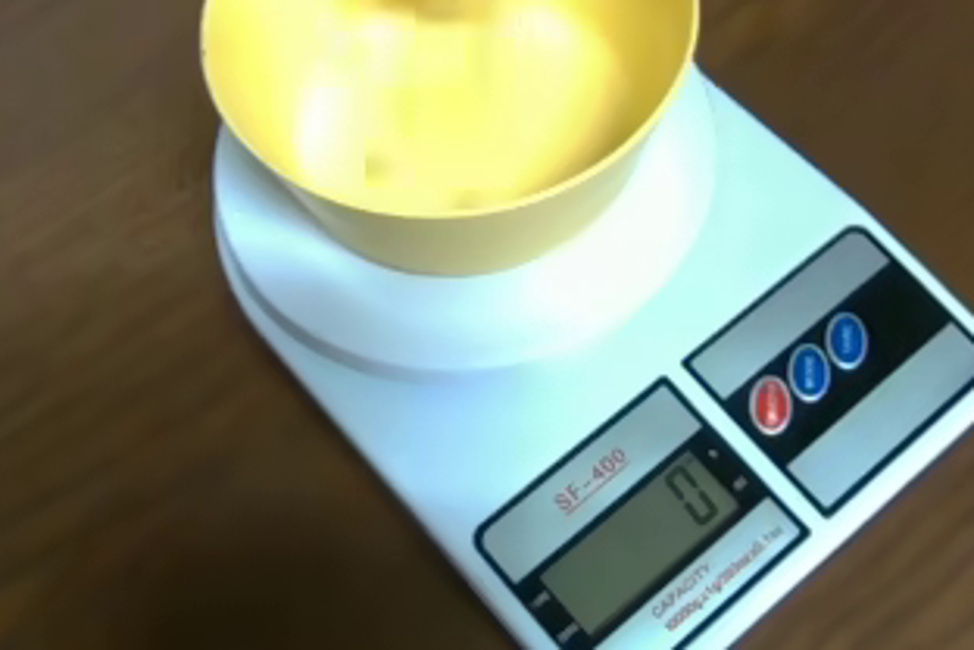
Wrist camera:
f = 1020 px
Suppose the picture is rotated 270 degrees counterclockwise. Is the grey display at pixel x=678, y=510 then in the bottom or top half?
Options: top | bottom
bottom
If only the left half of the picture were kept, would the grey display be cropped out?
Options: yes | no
yes
